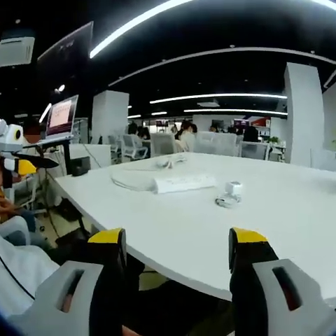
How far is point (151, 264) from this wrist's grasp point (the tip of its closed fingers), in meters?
0.110

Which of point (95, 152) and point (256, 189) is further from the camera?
point (95, 152)

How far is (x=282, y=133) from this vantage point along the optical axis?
3979 mm

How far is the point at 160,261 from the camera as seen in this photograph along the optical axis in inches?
6.95

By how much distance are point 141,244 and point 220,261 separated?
12.5cm

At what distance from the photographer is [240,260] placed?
0.207ft

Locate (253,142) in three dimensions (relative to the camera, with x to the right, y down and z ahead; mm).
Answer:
(1130, -343, 1723)

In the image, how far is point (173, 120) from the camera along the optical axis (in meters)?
5.259

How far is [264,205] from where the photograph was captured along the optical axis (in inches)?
12.20

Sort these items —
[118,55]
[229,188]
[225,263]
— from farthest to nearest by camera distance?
[118,55] → [229,188] → [225,263]

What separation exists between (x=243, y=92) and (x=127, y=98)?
4.022 metres

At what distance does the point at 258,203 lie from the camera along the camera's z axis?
32.9 centimetres

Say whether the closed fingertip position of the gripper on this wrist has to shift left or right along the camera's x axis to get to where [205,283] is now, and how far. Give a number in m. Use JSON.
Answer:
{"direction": "right", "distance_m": 0.023}

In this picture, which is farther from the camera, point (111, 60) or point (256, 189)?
point (111, 60)

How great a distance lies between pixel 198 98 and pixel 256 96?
215.9 cm

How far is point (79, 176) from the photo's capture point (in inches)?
22.88

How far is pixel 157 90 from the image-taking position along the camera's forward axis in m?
5.009

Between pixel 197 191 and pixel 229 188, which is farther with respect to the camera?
pixel 197 191

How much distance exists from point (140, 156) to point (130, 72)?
99.27 inches

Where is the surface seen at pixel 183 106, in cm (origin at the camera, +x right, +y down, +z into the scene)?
(54.1, -229.5, 519.2)

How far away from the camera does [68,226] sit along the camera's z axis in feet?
4.385

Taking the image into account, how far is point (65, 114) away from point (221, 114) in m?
5.112

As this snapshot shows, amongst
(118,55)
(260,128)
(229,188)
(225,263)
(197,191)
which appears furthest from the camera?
(260,128)

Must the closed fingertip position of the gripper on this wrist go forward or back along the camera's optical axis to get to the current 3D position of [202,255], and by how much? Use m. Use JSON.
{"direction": "forward", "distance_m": 0.057}

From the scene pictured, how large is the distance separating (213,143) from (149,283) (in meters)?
1.348

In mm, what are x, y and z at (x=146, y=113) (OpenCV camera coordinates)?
(-860, -2132, 5526)

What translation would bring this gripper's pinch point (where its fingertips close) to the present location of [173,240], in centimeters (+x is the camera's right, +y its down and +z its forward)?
(-1.2, 6.5, 9.4)
